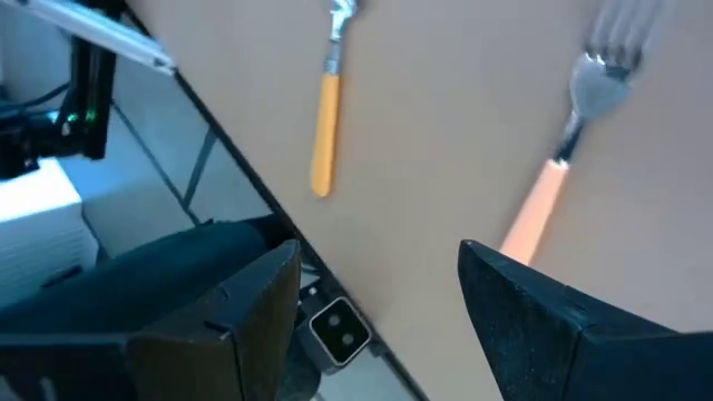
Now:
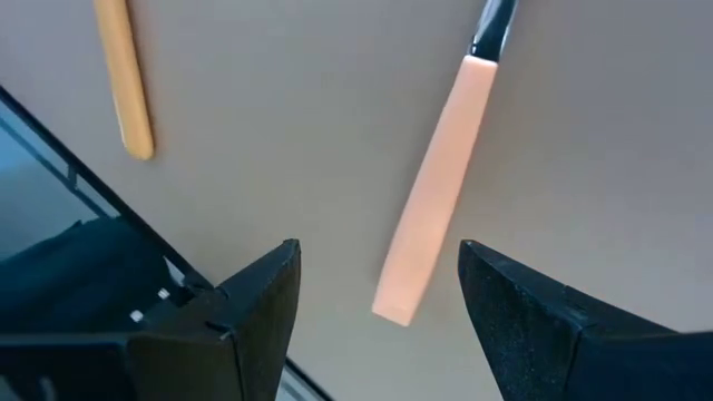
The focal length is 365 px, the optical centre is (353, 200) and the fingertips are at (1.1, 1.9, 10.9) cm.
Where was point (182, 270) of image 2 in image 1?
[321, 276]
